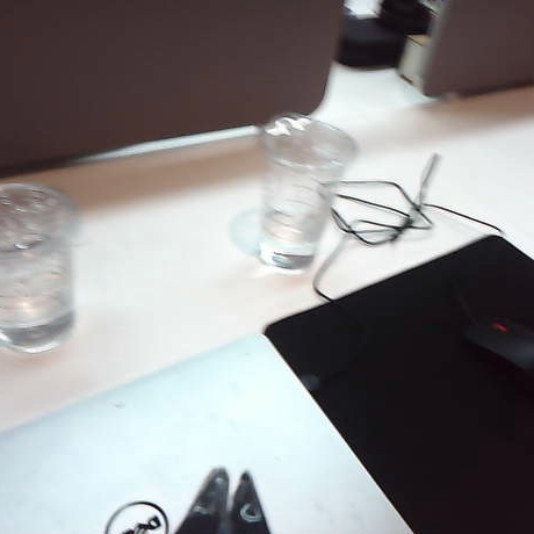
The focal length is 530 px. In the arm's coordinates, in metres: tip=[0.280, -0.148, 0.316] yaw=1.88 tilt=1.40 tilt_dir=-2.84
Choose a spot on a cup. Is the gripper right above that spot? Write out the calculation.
Cup: pixel (9, 231)
Where the gripper would land: below the image
Error right in the image ≈ -0.185 m
Error up in the image ≈ 0.273 m
Image right, in the arm's axes = (cos(yaw), sin(yaw)) = (cos(1.88), sin(1.88)) = (-0.304, 0.953)
Image up, in the arm's axes = (-sin(yaw), cos(yaw)) = (-0.953, -0.304)
Move = error right × image right + error up × image up = -0.185 × (-0.304, 0.953) + 0.273 × (-0.953, -0.304) = (-0.204, -0.259) m
Goal = tip + move = (0.280, -0.148) + (-0.204, -0.259) = (0.076, -0.407) m
Distance to move = √((-0.204)² + (-0.259)²) = 0.330 m
Lined up (within 0.02 m)? 0.330 ≥ 0.02, so no
